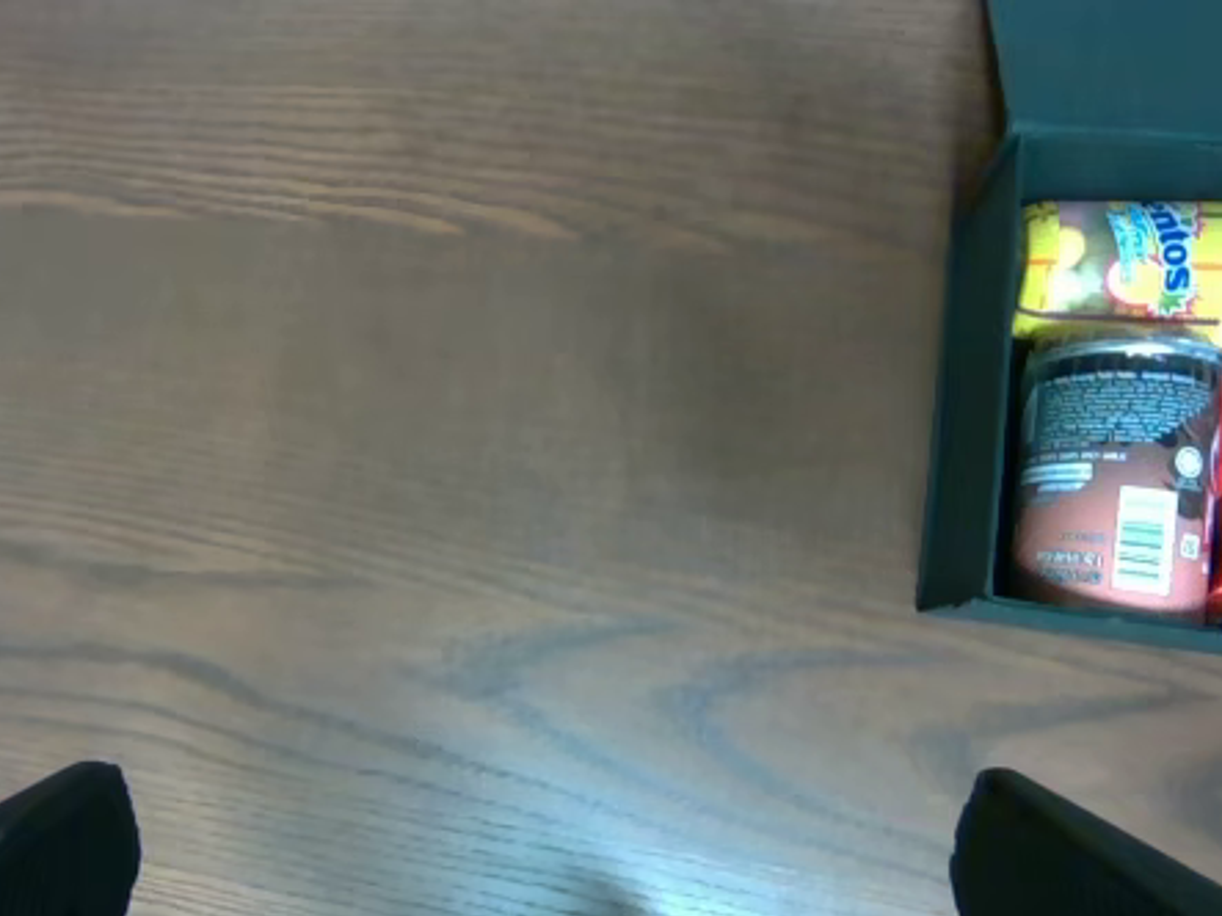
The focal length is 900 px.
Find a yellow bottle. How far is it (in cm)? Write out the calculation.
Location: (1132, 263)
Edge pixels: (1153, 320), (1159, 201)
Apparent size = sqrt((1159 - 1153)**2 + (320 - 201)**2) = 119 px
Physical size ~ 4.7 cm
Depth = focal length * physical size / apparent size = 900 * 4.7 / 119 = 35.5 cm
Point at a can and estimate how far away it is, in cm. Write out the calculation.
Location: (1115, 492)
Edge pixels: (1107, 608), (1125, 338)
Apparent size = sqrt((1125 - 1107)**2 + (608 - 338)**2) = 271 px
Physical size ~ 10.0 cm
Depth = focal length * physical size / apparent size = 900 * 10.0 / 271 = 33.2 cm
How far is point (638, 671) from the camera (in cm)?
40.3
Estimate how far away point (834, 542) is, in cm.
39.9
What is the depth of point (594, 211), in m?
0.45
